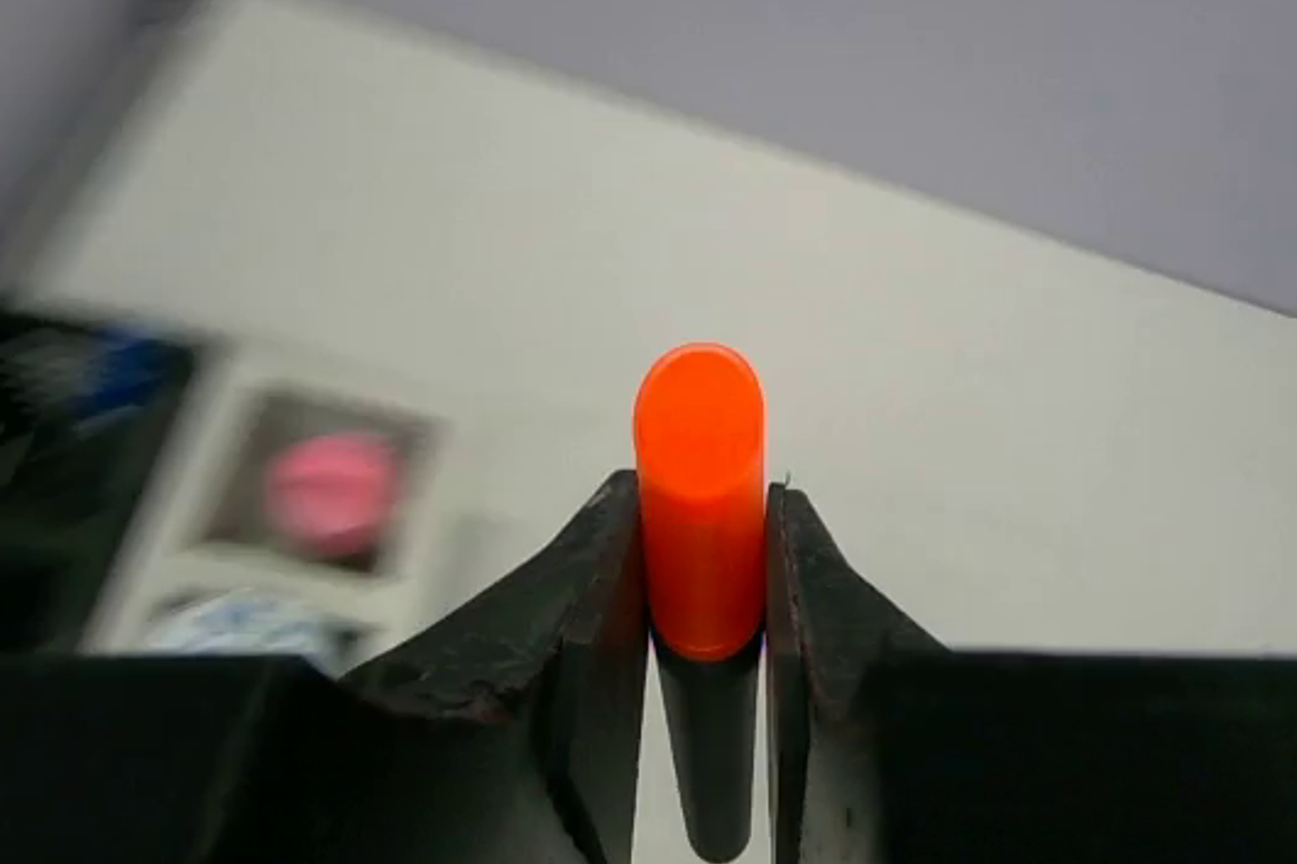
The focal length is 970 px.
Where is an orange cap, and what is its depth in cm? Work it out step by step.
Pixel: (703, 405)
Endpoints: (639, 501), (764, 501)
Apparent size = 764 - 639 = 125 px
True size: about 1.5 cm
Distance = focal length * true size / apparent size = 970 * 1.5 / 125 = 11.6 cm
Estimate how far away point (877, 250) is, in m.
0.723
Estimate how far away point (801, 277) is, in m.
0.687
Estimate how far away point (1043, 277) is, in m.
0.764
